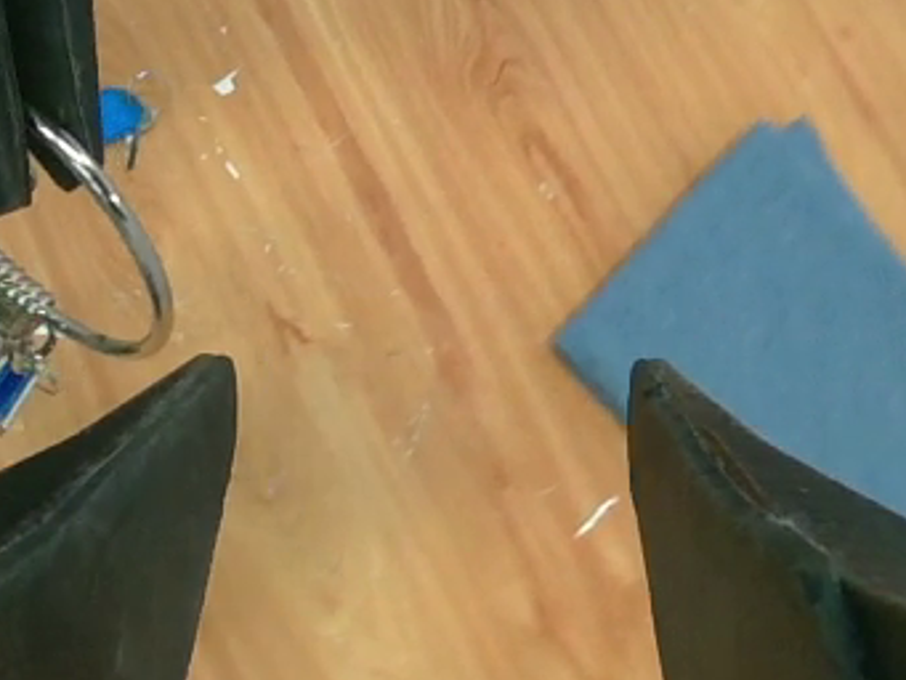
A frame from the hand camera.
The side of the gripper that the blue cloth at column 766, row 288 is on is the right.
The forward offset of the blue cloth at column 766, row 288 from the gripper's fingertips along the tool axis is 24.1 cm.
